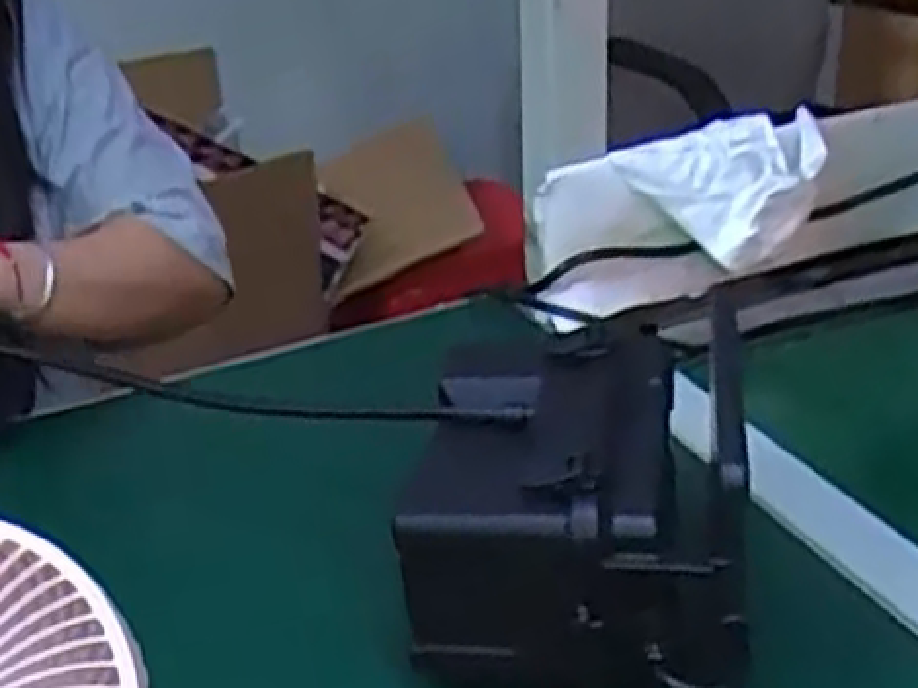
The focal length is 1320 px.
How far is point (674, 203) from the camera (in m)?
0.880
